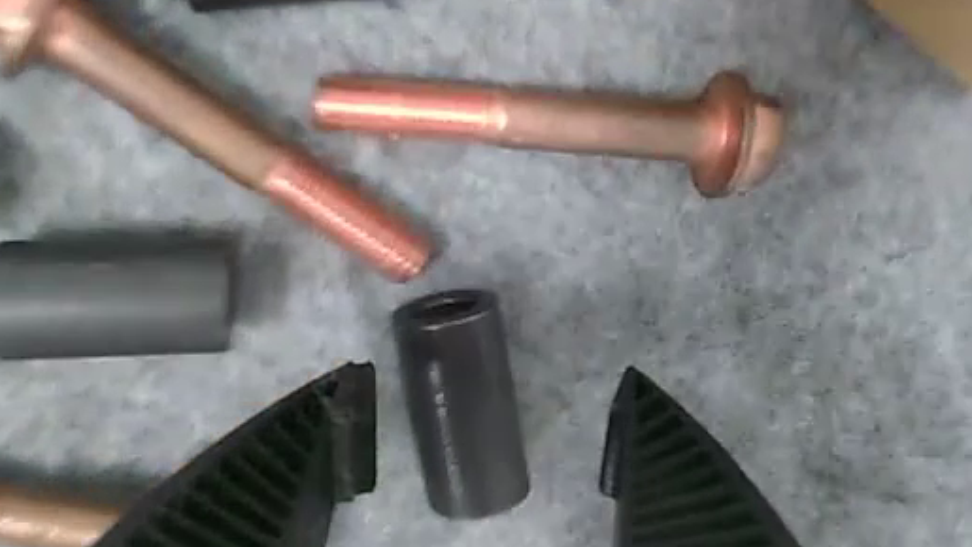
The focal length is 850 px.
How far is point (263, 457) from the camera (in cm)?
10.7
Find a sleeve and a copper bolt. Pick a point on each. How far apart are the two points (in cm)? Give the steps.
Sleeve: at (459, 402), depth ≈ 13.4 cm
Copper bolt: at (553, 119), depth ≈ 13.7 cm
Gap in the image plane ≈ 4.8 cm
Depth gap = 13.7 - 13.4 = 0.3 cm
Straight-line distance = √(gap in the image plane² + depth gap²) = √(4.8² + 0.3²) = 4.8 cm
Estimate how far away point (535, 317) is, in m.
0.153
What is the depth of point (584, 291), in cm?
15.4
